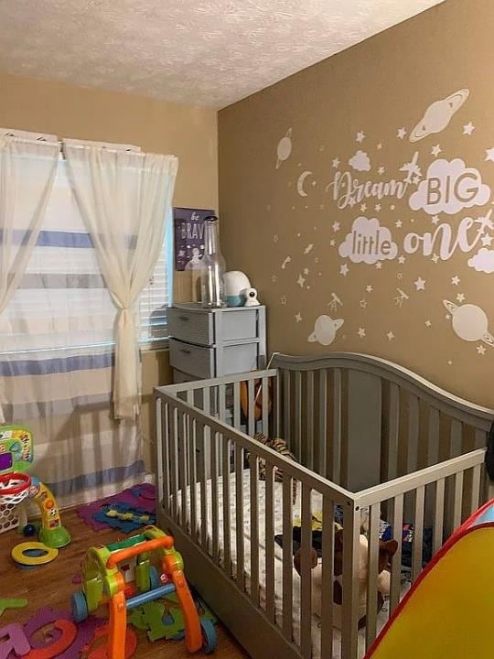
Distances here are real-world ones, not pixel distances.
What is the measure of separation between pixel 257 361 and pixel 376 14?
5.69ft

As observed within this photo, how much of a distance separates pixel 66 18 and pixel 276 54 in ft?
2.95

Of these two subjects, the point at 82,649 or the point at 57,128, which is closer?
the point at 82,649

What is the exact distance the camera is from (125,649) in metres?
1.96

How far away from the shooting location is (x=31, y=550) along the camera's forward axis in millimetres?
2596

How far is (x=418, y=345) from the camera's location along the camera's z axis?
2223 millimetres

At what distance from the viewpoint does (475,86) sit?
1.95 m

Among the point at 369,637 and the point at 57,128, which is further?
the point at 57,128

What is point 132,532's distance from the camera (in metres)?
2.76

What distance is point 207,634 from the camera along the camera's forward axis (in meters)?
1.95

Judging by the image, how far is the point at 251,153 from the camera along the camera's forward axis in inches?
122

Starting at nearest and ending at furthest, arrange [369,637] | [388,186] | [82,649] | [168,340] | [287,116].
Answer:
[369,637], [82,649], [388,186], [287,116], [168,340]

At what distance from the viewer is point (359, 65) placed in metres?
2.39

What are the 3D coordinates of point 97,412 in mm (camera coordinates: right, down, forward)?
(-854, 473, 3158)

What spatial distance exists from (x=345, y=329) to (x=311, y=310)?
25 cm

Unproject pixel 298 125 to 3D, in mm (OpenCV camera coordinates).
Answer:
(258, -1015, 2758)

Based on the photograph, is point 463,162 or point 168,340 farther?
point 168,340

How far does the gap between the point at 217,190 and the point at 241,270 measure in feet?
1.80

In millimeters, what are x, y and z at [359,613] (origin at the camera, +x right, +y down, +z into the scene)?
(334, 840, 1636)

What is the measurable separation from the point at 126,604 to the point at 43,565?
0.87 metres

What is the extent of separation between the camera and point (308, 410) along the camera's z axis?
2748 mm

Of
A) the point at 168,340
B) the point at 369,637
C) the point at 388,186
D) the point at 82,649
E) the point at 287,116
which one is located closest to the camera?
the point at 369,637

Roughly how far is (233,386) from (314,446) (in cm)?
50
